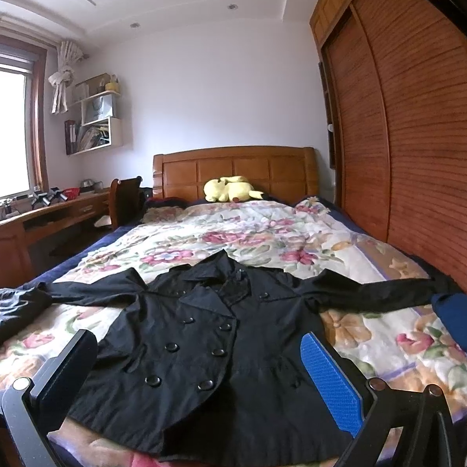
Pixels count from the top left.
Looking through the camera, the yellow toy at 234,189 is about 1.74 m away.
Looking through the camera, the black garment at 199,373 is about 0.36 m away.
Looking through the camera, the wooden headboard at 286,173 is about 1.81 m away.
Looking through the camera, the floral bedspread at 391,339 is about 0.35 m away.
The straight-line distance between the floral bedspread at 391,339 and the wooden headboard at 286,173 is 1.73 m.
